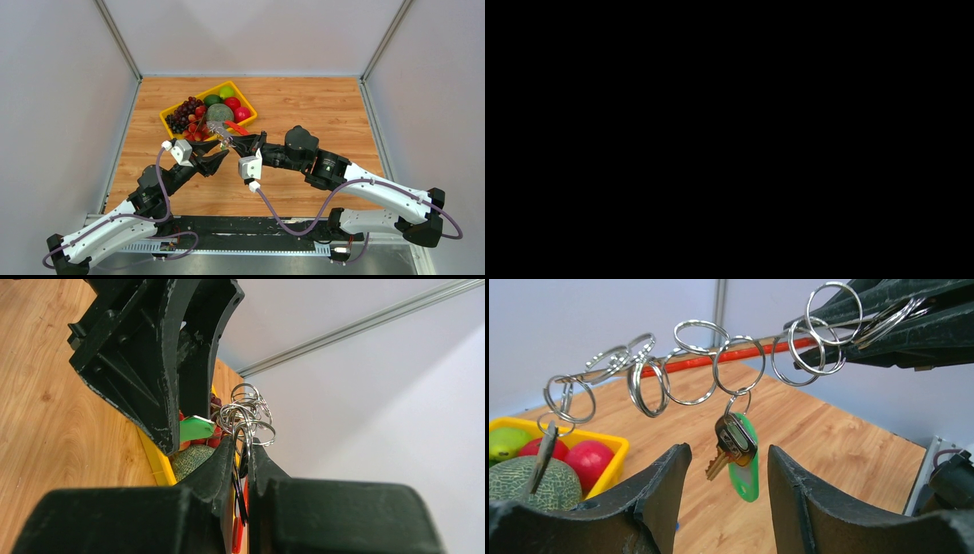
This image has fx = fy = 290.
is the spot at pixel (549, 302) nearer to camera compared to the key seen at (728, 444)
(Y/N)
N.
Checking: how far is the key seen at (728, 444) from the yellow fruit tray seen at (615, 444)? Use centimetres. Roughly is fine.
41 cm or so.
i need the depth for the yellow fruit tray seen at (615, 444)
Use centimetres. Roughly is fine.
49 cm.
